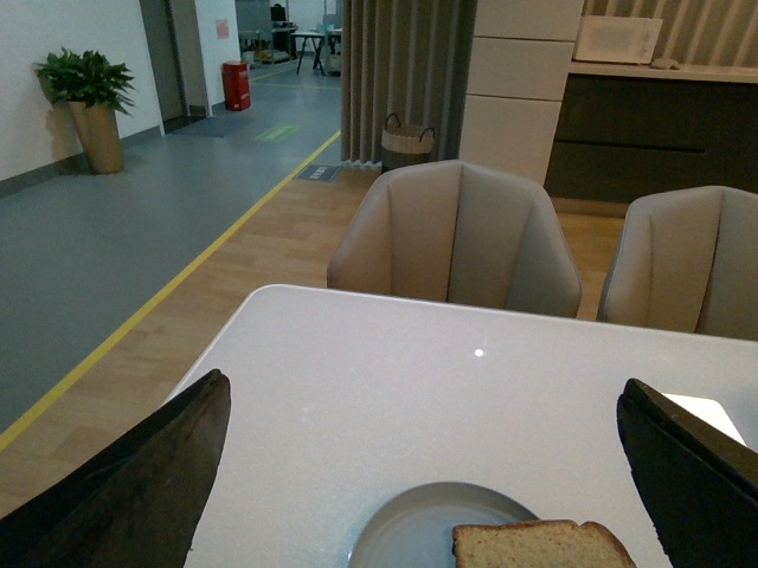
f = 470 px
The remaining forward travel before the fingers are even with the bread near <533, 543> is 17 centimetres.
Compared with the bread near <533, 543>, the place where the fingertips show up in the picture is higher.
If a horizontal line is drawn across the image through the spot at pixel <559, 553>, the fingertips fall above it.
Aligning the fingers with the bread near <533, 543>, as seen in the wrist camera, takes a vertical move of 33 centimetres down.
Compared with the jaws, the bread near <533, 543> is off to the right.
